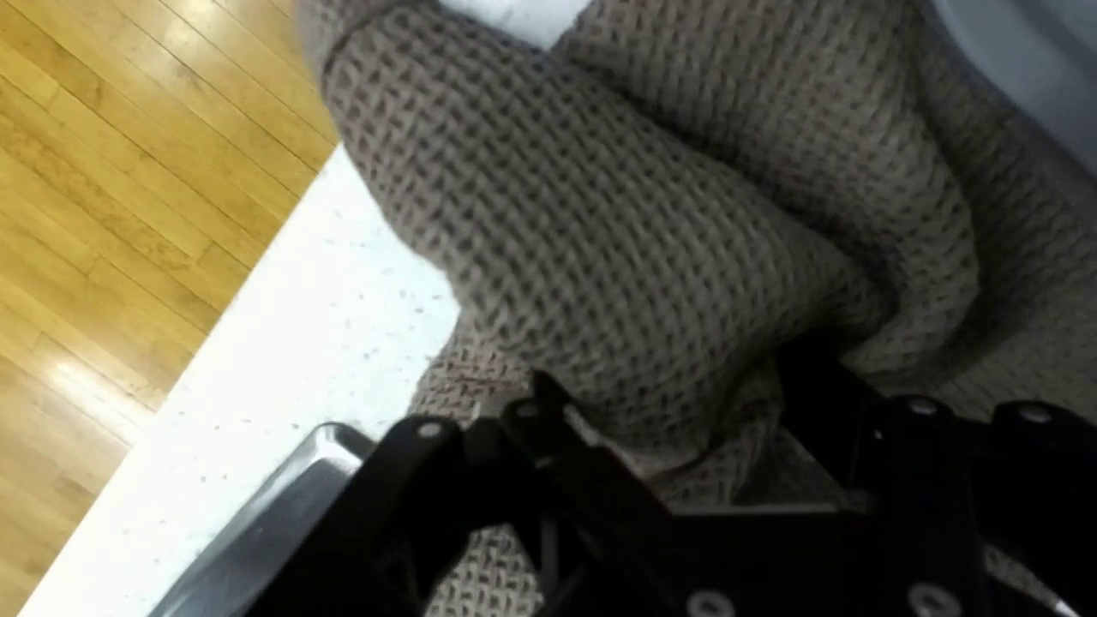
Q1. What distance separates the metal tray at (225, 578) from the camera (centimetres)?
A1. 22.2 cm

